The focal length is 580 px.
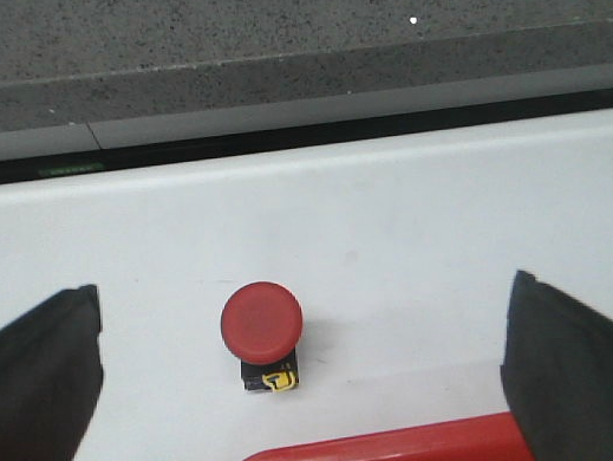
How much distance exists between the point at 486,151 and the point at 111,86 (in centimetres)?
24.6

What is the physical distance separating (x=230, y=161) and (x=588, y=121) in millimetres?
252

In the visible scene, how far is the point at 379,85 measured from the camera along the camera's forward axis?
1.126 feet

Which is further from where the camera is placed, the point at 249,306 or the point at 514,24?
the point at 514,24

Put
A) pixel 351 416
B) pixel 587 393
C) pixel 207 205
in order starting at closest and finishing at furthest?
pixel 587 393 < pixel 351 416 < pixel 207 205

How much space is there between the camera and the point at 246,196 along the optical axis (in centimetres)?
38.4

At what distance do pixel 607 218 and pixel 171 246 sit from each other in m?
0.277

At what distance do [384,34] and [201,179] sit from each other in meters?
0.155

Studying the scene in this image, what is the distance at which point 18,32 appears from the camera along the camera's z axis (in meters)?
0.322

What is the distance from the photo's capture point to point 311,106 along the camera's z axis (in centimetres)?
37.1

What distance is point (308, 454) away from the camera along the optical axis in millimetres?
278

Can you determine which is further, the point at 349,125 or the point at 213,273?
the point at 349,125

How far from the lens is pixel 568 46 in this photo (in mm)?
334

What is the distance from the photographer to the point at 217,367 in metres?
0.331

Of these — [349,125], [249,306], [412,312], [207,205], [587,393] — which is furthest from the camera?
[349,125]

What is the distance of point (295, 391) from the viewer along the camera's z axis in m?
0.321

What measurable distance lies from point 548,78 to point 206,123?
0.754 ft

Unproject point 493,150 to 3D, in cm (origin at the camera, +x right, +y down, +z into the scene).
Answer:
(12.8, -5.5, 39.7)

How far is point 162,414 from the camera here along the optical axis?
0.320 metres

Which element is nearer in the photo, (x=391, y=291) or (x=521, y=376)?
(x=521, y=376)

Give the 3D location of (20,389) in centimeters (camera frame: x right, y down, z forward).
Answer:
(-3.8, 2.1, 7.9)

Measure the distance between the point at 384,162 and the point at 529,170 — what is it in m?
0.096

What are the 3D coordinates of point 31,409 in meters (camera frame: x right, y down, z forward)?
(-0.038, 0.024, 0.082)
